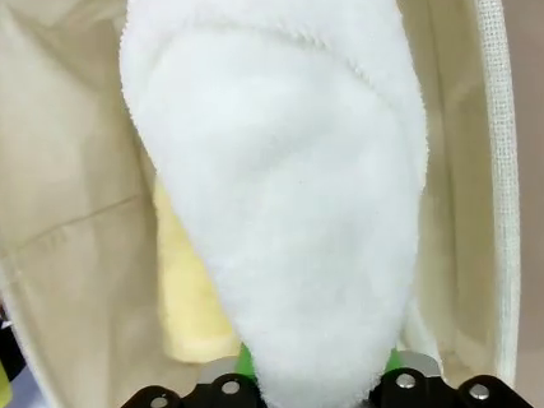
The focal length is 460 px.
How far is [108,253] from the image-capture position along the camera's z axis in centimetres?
27.0

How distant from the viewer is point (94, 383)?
24.9cm

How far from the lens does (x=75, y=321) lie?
9.58 inches

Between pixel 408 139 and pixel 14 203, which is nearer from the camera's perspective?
pixel 408 139

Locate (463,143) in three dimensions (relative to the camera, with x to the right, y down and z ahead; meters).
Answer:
(0.102, -0.033, 0.231)

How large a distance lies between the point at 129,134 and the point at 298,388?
0.23 m

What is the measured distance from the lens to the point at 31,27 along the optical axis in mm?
209

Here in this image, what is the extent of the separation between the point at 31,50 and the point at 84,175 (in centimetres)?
7.8

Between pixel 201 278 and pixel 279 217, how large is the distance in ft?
0.50

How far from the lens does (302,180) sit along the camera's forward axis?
86 mm

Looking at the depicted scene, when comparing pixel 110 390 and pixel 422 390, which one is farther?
pixel 110 390

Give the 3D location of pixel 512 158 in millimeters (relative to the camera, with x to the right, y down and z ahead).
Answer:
(70, -13, 121)

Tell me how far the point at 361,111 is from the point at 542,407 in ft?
1.07

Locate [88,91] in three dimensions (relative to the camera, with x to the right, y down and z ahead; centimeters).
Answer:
(-10.9, -6.5, 25.2)

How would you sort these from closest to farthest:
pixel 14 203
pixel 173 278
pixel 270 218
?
pixel 270 218 → pixel 14 203 → pixel 173 278

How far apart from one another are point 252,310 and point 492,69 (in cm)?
9.0

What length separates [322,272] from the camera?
0.301ft

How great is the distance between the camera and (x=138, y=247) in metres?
0.29

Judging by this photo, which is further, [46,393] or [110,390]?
[110,390]

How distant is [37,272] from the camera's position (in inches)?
8.67

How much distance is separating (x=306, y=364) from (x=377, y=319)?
1.9 cm

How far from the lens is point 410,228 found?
0.10 meters

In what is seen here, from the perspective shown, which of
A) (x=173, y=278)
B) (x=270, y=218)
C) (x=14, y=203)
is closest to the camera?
(x=270, y=218)
